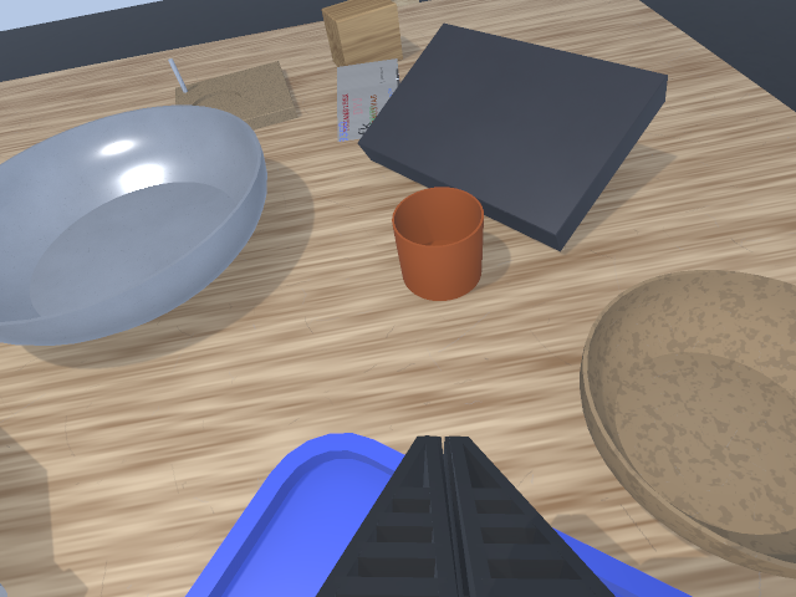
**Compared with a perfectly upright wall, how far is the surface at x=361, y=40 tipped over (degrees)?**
0

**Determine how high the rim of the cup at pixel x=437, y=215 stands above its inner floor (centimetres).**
3.9

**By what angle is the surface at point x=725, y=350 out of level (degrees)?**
39

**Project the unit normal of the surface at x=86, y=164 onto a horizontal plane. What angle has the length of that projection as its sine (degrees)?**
59

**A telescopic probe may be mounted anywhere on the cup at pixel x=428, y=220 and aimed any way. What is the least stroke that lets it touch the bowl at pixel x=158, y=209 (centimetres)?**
8.2

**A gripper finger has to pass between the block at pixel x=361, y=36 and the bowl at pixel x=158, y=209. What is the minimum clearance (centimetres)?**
15.7

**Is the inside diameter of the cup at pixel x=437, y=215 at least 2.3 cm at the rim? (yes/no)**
Yes

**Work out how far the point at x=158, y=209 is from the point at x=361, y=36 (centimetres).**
24.4

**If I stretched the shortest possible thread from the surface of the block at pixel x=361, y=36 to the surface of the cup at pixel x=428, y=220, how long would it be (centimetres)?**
25.1

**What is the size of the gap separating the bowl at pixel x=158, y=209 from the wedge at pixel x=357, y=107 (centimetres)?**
7.9

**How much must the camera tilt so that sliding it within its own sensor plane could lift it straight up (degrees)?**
49

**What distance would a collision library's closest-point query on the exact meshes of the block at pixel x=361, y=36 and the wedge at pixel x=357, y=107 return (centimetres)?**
2.6

